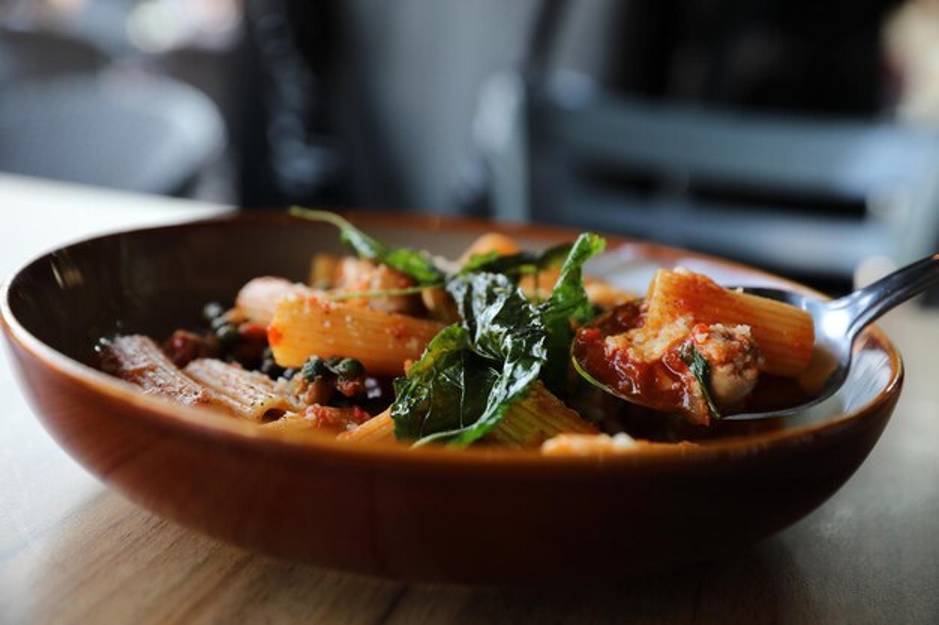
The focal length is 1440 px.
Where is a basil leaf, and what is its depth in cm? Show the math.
Pixel: (473, 364)
Edge pixels: (419, 444), (521, 293)
Size in pixels = sqrt((521 - 419)^2 + (444 - 293)^2) = 182 px
Real size: about 4.8 cm
Distance = focal length * real size / size in pixels = 1440 * 4.8 / 182 = 38.0 cm
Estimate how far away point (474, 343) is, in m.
0.394
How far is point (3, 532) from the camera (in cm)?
35.4
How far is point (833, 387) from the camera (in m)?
0.407
